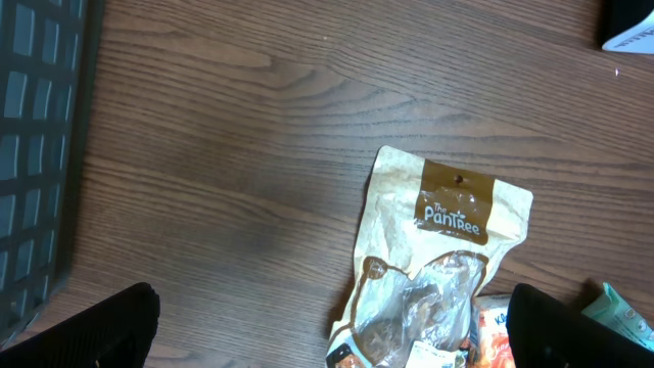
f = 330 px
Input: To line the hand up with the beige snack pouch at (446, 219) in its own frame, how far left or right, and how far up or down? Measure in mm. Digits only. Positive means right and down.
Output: 103, 82
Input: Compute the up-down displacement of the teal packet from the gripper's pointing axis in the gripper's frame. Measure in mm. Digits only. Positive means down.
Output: 172
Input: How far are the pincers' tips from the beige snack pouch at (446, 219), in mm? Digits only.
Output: 220
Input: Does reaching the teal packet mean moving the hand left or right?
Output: right
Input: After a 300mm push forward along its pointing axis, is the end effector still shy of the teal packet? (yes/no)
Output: No
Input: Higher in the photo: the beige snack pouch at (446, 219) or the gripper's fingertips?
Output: The beige snack pouch at (446, 219)
